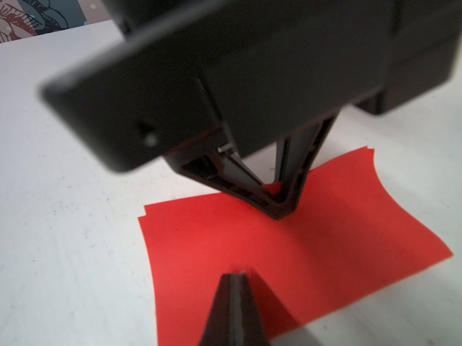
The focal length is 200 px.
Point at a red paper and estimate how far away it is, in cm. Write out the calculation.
Location: (349, 245)
Opposite edges: (154, 286), (413, 217)
Apparent size = sqrt((413 - 154)^2 + (286 - 217)^2) = 268 px
Actual size ≈ 14.8 cm
Distance = focal length * actual size / apparent size = 200 * 14.8 / 268 = 11.0 cm
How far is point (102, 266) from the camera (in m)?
0.107
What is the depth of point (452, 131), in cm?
16.9
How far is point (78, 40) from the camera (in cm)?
31.0
